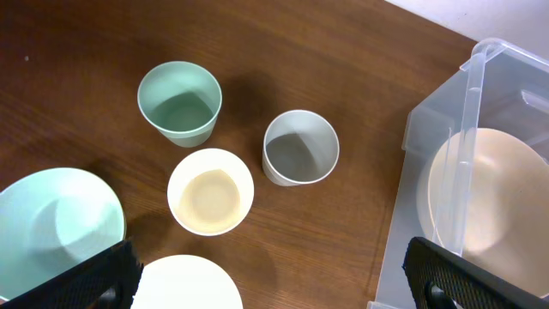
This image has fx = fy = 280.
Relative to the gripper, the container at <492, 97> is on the right.
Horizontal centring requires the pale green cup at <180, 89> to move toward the right.
